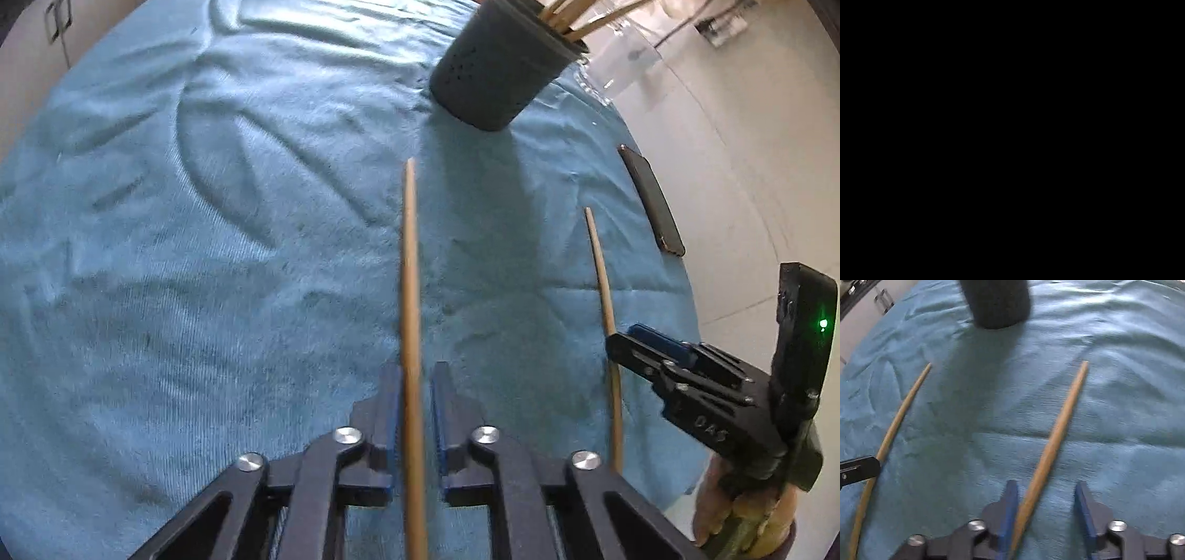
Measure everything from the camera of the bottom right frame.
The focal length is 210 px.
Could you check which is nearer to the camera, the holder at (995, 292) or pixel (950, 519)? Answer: pixel (950, 519)
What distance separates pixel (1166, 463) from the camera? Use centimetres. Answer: 11.2 cm
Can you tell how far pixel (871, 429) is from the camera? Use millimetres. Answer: 203 mm
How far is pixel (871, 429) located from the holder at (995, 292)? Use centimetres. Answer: 20.1 cm
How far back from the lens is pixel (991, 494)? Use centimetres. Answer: 13.6 cm
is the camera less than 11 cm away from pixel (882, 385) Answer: no
